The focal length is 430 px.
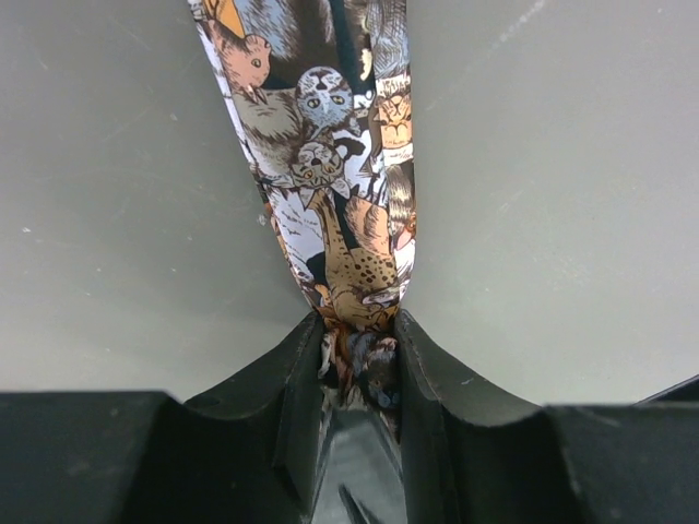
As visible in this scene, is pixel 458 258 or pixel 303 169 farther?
pixel 458 258

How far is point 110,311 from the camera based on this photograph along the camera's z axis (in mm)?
143

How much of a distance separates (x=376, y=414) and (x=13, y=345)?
0.431 ft

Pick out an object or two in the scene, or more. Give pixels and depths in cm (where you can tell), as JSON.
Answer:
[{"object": "worktop", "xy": [568, 218], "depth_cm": 13.0}, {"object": "tie", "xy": [328, 164]}]

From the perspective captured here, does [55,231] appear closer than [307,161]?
No

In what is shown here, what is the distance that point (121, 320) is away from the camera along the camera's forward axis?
0.479 feet

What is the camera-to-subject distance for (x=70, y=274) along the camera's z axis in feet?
0.431

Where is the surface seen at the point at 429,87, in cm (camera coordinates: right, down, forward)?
(1.8, -4.2, 10.1)

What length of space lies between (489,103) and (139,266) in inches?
4.37

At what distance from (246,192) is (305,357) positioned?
0.158 ft

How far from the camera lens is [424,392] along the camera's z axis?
0.076 m

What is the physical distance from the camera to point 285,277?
0.138 m

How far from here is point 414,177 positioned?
0.384 ft

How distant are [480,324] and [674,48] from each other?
9.9 cm

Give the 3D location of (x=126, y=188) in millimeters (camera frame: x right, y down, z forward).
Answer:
(-61, -20, 113)

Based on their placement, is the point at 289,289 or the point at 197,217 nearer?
the point at 197,217

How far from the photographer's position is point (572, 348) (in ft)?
0.568

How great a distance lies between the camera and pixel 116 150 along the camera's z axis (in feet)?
0.348
